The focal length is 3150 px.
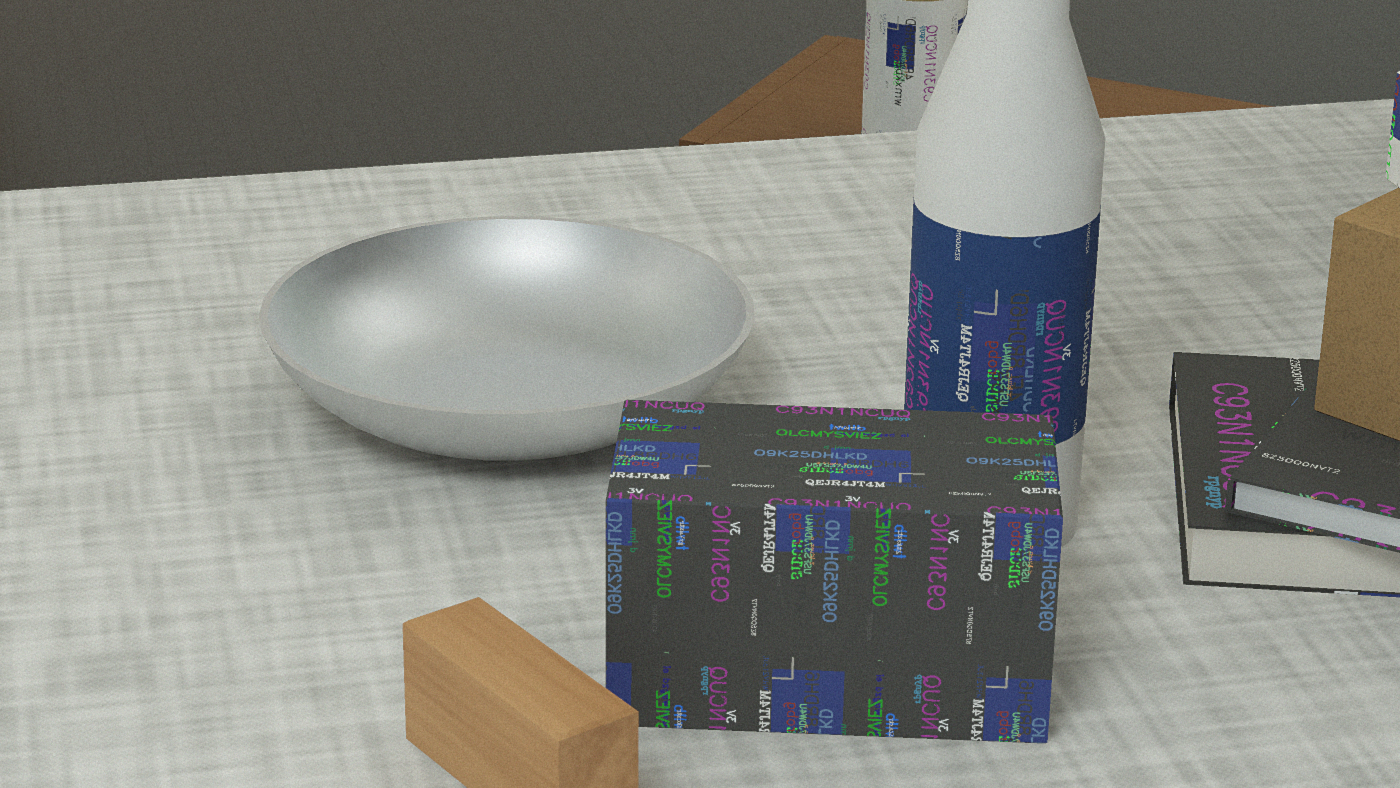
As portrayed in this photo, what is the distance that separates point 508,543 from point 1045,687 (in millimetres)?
207

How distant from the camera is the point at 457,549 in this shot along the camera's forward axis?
1.038 meters

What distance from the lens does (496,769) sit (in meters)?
0.886

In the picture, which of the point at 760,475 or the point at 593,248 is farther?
the point at 593,248

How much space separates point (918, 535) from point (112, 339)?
40.6 centimetres

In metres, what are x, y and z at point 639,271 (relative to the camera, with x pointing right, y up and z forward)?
(-0.023, 0.046, 1.182)

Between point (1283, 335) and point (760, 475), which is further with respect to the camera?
point (1283, 335)

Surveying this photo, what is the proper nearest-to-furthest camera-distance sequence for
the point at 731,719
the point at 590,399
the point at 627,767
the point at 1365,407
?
1. the point at 627,767
2. the point at 731,719
3. the point at 1365,407
4. the point at 590,399

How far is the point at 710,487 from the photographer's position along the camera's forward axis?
91.3cm

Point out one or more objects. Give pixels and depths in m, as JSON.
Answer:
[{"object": "block", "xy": [510, 706], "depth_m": 0.870}]

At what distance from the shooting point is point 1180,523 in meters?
1.059

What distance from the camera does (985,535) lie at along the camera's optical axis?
2.962 ft

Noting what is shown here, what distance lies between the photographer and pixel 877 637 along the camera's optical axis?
0.919 meters

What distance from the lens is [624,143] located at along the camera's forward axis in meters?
3.512

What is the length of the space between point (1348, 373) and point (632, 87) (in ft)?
8.770

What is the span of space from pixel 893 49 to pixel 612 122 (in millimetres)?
1540

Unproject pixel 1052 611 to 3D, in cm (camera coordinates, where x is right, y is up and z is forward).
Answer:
(10.2, -6.3, 91.2)

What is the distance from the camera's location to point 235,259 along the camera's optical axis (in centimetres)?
125.9
